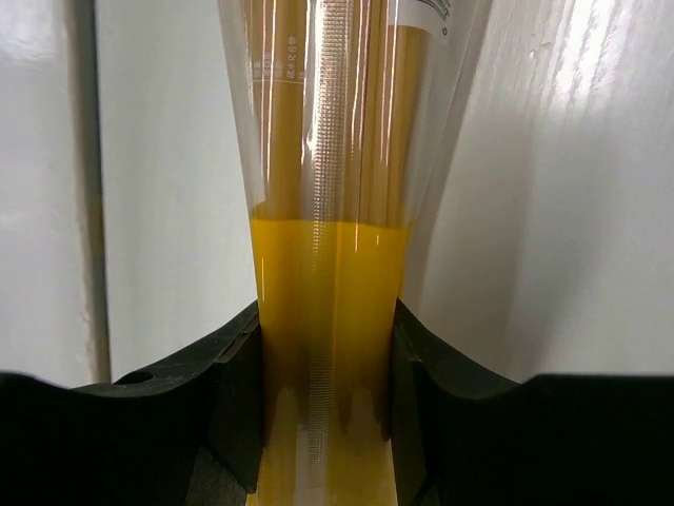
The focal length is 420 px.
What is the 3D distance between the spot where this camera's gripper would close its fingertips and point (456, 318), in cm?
5.5

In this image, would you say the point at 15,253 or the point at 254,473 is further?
the point at 15,253

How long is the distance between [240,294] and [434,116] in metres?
0.130

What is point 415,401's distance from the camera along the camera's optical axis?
72 millimetres

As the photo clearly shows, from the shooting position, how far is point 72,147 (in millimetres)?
229

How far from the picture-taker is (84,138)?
22.9 centimetres

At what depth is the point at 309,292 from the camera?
105 mm

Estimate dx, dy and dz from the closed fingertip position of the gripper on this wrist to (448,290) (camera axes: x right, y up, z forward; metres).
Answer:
(0.047, 0.003, 0.018)

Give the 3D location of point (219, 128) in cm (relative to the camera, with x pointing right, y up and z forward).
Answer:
(-5.9, 5.7, 19.2)

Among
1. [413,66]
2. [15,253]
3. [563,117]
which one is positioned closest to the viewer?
[413,66]

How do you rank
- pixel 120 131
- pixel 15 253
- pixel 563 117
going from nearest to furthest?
pixel 563 117
pixel 120 131
pixel 15 253

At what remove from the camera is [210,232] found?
0.210 m

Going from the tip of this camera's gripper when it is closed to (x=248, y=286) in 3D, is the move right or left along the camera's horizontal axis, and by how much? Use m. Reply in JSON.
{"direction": "left", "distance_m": 0.044}

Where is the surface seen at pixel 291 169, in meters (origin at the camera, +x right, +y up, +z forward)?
(-0.013, 0.019, 0.100)

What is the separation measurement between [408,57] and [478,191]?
0.072 metres

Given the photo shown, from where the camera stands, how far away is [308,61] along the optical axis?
0.312 feet

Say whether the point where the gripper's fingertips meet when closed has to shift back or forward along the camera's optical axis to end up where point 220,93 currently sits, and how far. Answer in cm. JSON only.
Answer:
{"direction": "forward", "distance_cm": 3.9}

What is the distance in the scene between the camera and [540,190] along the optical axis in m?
0.145

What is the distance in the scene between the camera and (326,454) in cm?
11.1

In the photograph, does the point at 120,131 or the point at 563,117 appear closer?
the point at 563,117

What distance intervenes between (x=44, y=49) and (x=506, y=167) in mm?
244

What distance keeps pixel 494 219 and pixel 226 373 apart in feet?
0.369

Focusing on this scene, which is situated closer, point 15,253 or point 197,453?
point 197,453

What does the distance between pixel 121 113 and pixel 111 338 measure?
0.142 metres

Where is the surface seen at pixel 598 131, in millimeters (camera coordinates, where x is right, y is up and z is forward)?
(83, 39, 134)

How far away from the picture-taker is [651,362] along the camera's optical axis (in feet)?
0.471

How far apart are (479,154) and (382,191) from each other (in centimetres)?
6.7
